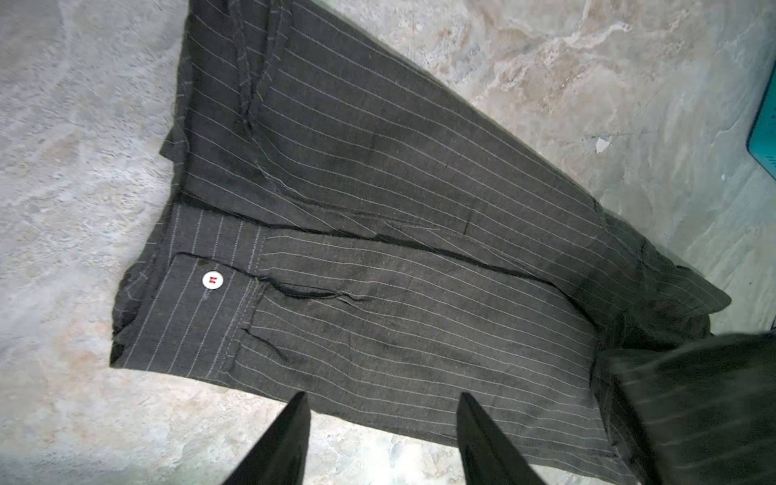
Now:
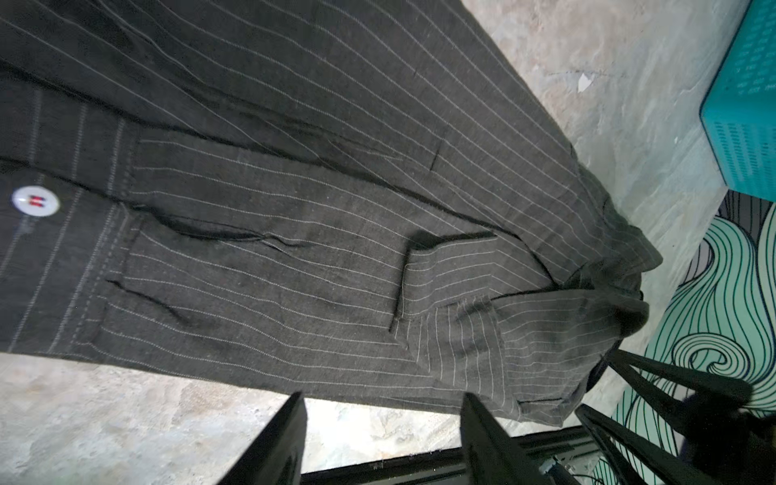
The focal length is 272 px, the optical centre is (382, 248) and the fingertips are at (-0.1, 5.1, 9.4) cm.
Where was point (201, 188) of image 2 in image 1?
[300, 263]
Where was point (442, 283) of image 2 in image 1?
[482, 327]
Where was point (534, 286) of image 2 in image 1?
[575, 330]
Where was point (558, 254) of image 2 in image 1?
[596, 298]
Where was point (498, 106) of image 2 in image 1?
[518, 180]
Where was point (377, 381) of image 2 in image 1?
[427, 416]
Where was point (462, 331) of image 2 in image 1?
[504, 372]
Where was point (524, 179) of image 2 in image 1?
[551, 233]
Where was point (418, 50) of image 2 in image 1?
[447, 152]
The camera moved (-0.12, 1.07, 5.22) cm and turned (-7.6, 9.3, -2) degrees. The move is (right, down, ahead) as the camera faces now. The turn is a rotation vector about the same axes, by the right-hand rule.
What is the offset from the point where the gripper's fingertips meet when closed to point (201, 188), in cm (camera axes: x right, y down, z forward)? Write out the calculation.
In image 1: (300, 263)
Lens distortion: small
With the camera's turn undone = (300, 263) rotated by (7.6, -9.3, 2) degrees = (249, 223)
Shift in x = 249 - 201 = 48 px
Pixels from centre = 249 - 382 = -133 px
Depth = (focal length * move right - pixels from centre * move ahead) / shift = (272 * (-0.12) - (-133) * 5.22) / 48 = (-32.64 - (-694.26)) / 48 = 661.62 / 48 = 13.8 cm
Right of the camera = (x - centre x) * depth / focal length = (201 - 382) * 13.8 / 272 = -9.2 cm
Down from the camera = (y - centre y) * depth / focal length = (188 - 248) * 13.8 / 272 = -3.0 cm
From the fingertips = (right, down, depth) - fingertips = (-9.2, -3.0, 13.8) - (-0.1, 5.1, 9.4) = (-9.1, -8.1, 4.4) cm
Between the fingers? no
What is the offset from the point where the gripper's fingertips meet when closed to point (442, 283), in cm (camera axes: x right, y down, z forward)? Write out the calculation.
In image 1: (482, 327)
Lens distortion: small
With the camera's turn undone = (482, 327) rotated by (7.6, -9.3, 2) degrees = (430, 289)
Shift in x = 430 - 442 = -12 px
Pixels from centre = 430 - 382 = 48 px
Depth = (focal length * move right - pixels from centre * move ahead) / shift = (272 * (-0.12) - 48 * 5.22) / (-12) = (-32.64 - 250.56) / (-12) = -283.2 / (-12) = 23.6 cm
Right of the camera ≈ 5.2 cm
Down from the camera ≈ 2.8 cm
From the fingertips = (right, down, depth) - fingertips = (5.2, 2.8, 23.6) - (-0.1, 5.1, 9.4) = (5.3, -2.3, 14.2) cm
Between the fingers? no
